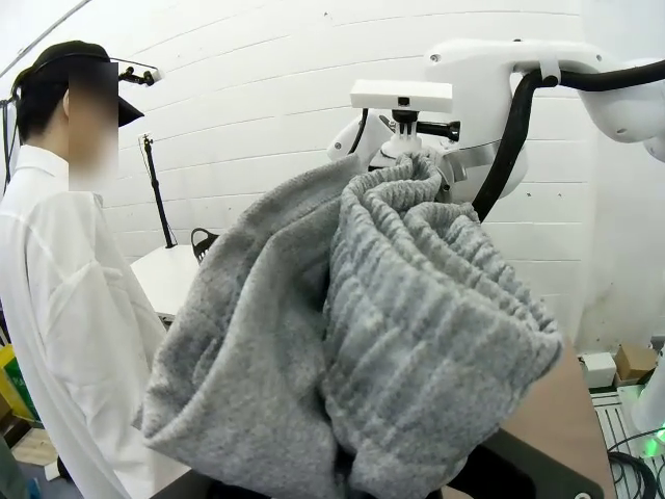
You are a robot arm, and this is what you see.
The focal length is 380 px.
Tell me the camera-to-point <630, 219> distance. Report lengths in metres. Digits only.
1.34

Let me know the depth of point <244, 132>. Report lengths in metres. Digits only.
1.78

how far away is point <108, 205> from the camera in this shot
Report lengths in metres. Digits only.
2.22

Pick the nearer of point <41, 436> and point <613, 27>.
point <613, 27>

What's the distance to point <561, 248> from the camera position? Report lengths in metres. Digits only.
1.52

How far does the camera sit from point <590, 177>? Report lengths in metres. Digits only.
1.36

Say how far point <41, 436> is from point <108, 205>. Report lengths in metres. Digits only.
1.64

